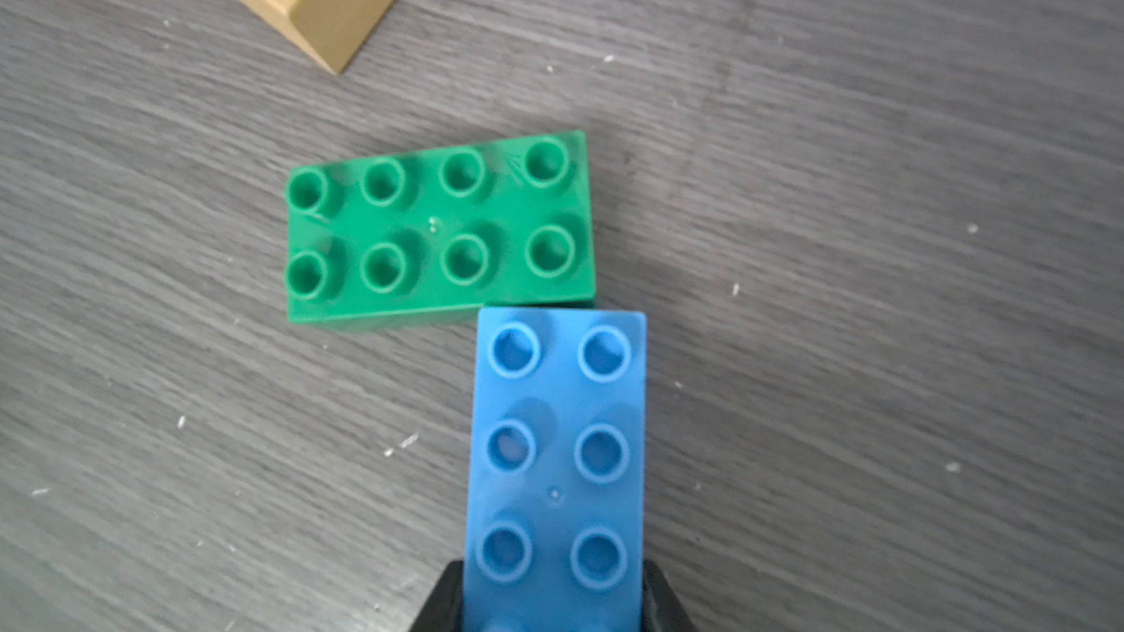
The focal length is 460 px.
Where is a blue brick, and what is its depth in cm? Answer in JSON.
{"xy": [556, 494], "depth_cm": 7.9}
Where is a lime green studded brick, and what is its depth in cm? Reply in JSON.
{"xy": [432, 234], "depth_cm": 9.3}
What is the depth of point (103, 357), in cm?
12.4
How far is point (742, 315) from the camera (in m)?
0.102
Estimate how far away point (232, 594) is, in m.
0.111
